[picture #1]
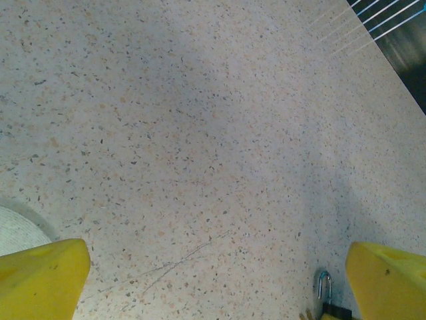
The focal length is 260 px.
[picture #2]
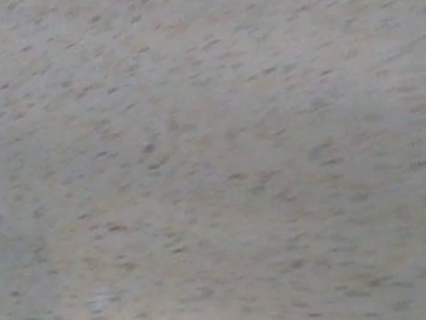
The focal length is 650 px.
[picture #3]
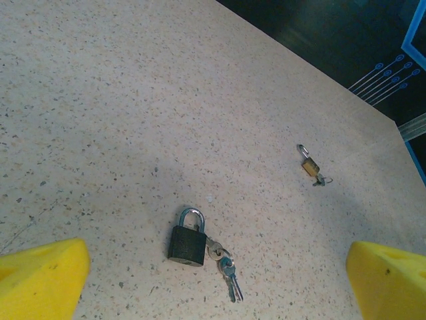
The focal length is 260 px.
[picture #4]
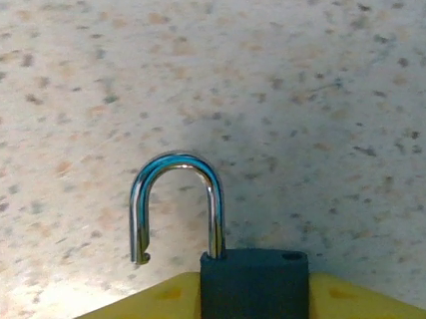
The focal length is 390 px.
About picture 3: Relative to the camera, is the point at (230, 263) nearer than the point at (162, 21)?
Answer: yes
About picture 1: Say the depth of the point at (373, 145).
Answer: 38.9 centimetres
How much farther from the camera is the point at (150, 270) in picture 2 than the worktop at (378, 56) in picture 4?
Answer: 17.5 centimetres
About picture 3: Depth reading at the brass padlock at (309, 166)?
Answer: 39.3 centimetres
